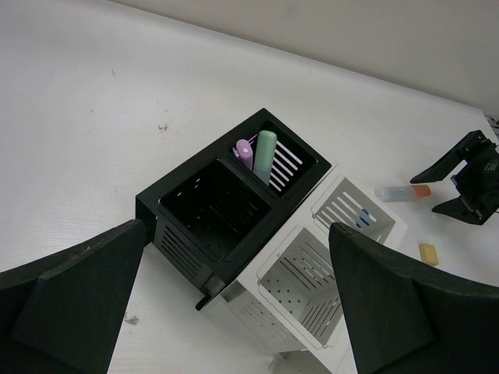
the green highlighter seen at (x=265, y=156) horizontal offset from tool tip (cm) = 2.7 to the right
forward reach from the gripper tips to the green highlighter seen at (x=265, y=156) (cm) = 17.1
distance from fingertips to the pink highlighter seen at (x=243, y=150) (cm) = 16.8
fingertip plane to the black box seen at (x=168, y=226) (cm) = 6.0
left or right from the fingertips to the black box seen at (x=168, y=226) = left
